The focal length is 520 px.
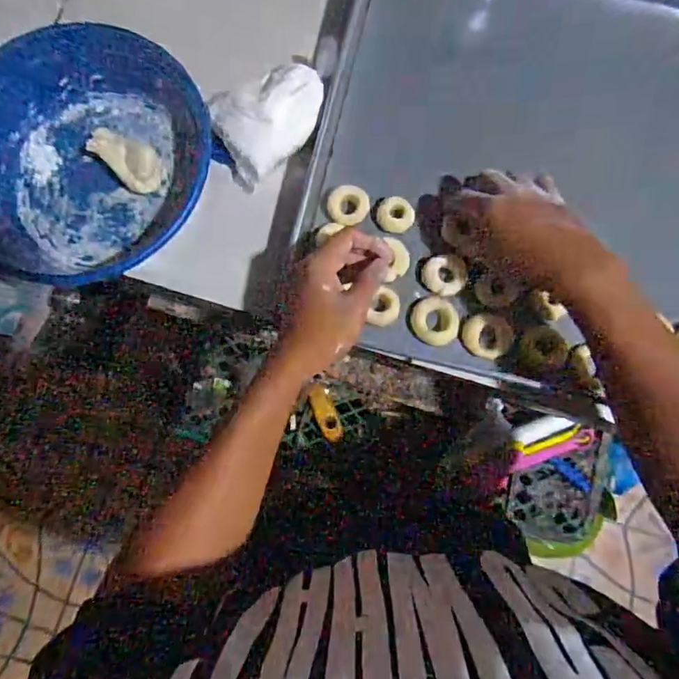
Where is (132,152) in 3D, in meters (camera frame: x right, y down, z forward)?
(-0.215, -0.194, 0.529)

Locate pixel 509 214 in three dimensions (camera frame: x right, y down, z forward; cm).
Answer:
(16.7, -12.3, 50.9)

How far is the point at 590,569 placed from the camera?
1332mm

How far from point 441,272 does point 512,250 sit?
73 millimetres

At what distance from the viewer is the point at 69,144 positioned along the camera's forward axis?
573 millimetres

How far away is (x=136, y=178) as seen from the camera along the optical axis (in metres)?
0.535

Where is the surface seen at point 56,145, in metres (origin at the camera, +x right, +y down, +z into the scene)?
(-0.318, -0.218, 0.571)

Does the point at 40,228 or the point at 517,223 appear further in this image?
the point at 40,228

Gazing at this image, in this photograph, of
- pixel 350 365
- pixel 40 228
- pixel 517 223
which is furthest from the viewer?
pixel 350 365

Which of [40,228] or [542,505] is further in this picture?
[542,505]

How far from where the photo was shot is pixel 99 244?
1.836 feet

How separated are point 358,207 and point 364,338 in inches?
5.40

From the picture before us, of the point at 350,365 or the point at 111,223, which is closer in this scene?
the point at 111,223

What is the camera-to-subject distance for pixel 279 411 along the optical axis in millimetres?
453

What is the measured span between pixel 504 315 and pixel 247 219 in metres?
0.311

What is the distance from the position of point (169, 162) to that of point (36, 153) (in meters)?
0.148

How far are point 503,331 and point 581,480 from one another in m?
0.285

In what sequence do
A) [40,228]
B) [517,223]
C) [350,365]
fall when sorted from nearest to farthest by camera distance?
1. [517,223]
2. [40,228]
3. [350,365]

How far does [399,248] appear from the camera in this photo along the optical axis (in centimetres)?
54.2

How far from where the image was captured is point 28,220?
555mm

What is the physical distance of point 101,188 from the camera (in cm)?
56.1

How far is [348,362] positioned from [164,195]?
0.293 m

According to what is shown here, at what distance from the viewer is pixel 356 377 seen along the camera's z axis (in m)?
0.661
